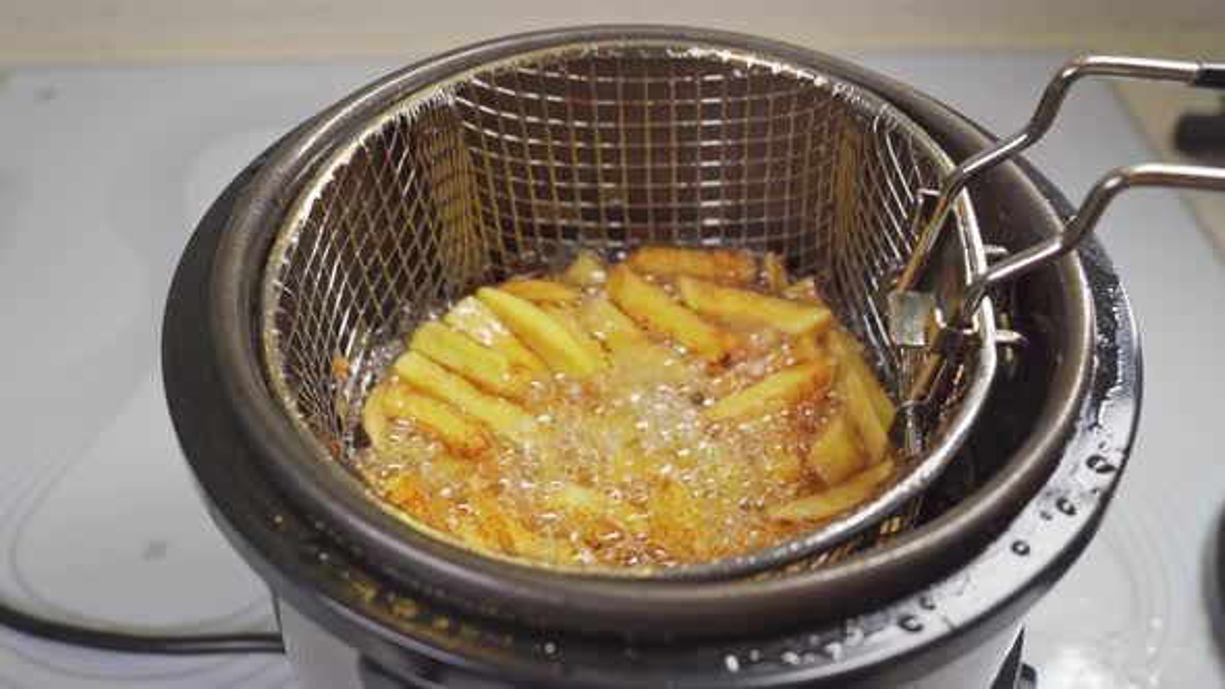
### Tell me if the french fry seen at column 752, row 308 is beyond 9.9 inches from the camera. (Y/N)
Y

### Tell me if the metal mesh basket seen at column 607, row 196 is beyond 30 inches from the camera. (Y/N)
N

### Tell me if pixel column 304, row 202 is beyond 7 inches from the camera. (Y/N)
Y

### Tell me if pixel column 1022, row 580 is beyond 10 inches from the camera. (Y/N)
Y

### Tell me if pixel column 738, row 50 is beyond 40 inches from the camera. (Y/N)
N

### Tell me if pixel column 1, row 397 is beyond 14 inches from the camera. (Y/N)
Y

